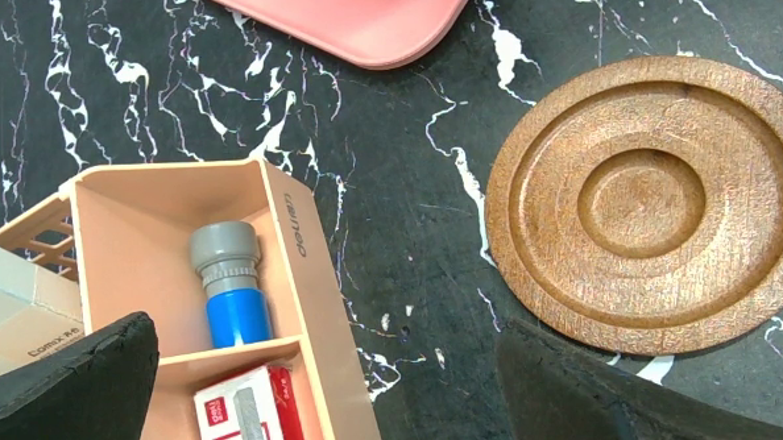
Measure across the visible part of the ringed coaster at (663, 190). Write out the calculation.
True size ≈ 10.7 cm
Opposite edges: (661, 57), (661, 353)
Size in the image = 353 - 57 = 296 px
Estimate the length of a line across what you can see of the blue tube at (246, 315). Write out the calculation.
True size ≈ 2.6 cm
Opposite edges: (208, 322), (267, 312)
Size in the image = √((267 - 208)² + (322 - 312)²) = 60 px
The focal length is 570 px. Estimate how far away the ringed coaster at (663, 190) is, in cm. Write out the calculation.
Depth = focal length · true size / size in the image = 570 · 10.7 / 296 = 20.6 cm
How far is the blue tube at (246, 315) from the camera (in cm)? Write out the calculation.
Depth = focal length · true size / size in the image = 570 · 2.6 / 60 = 24.7 cm
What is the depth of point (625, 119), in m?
0.21
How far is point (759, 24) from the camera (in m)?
0.20
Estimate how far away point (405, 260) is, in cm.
24.9
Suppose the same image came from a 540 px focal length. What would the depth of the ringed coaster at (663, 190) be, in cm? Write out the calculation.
Depth = focal length · true size / size in the image = 540 · 10.7 / 296 = 19.5 cm
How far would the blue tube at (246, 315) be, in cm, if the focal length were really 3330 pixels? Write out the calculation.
Depth = focal length · true size / size in the image = 3330 · 2.6 / 60 = 144.3 cm
